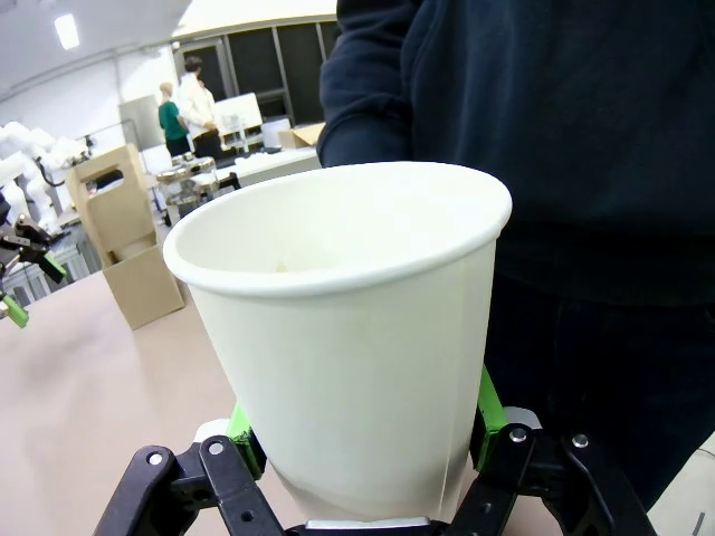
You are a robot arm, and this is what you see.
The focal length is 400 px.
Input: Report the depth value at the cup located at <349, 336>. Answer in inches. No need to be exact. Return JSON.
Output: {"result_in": 3}
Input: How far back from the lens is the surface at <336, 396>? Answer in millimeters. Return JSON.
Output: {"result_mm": 76}
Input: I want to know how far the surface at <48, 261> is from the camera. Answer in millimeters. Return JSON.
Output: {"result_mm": 409}
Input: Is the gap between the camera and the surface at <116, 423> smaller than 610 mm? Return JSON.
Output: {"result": true}
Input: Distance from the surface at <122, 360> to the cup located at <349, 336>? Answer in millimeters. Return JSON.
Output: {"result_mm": 446}
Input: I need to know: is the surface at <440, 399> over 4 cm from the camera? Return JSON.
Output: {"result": true}
